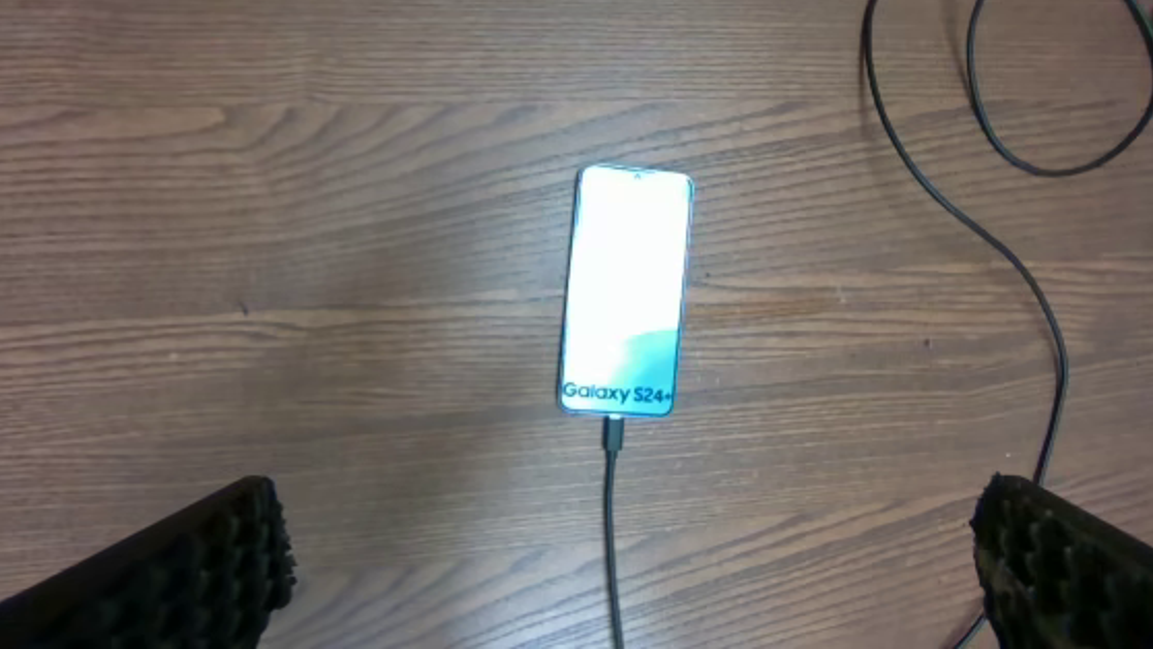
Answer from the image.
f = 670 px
the phone at [633, 201] physical width (metres): 0.08
the phone at [633, 201] length estimate (metres): 0.16
viewer distance to the phone at [633, 201] (metres): 0.44
